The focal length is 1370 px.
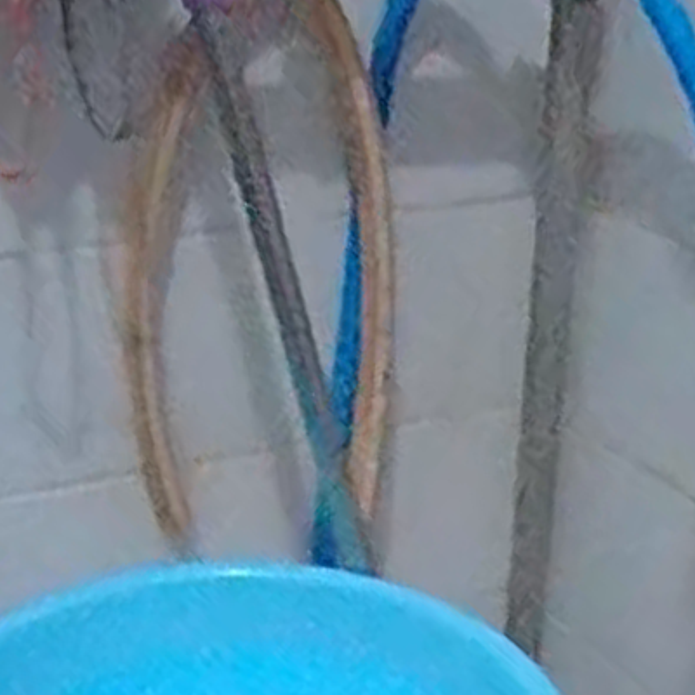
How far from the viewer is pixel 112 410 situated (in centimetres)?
91.7

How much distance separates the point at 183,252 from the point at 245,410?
0.133m

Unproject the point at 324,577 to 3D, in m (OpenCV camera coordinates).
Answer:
(-0.014, 0.135, 0.800)

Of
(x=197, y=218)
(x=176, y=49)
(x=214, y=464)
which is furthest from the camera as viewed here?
(x=214, y=464)

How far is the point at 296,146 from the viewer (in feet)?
2.758

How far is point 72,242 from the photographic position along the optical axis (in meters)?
0.830

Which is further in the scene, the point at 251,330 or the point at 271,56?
the point at 251,330

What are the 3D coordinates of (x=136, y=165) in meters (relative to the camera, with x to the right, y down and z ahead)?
(-0.125, -0.107, 0.812)

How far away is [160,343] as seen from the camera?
2.949 ft

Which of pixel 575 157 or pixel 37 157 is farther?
pixel 575 157

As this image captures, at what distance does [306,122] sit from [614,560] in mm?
358

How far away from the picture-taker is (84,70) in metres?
0.749

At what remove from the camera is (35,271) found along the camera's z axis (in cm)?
82.7

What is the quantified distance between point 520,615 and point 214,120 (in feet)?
1.400

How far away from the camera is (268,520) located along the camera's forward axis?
0.970 m

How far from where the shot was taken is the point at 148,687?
30.09 inches

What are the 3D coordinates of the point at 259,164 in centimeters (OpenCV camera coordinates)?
(-5.3, -10.9, 82.8)

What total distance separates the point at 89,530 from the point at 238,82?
336mm

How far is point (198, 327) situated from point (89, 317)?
73 mm

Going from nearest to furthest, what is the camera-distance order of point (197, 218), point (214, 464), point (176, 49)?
point (176, 49), point (197, 218), point (214, 464)

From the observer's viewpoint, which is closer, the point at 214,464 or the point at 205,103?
the point at 205,103

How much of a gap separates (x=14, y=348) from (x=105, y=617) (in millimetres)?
193

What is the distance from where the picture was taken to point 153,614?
30.52 inches
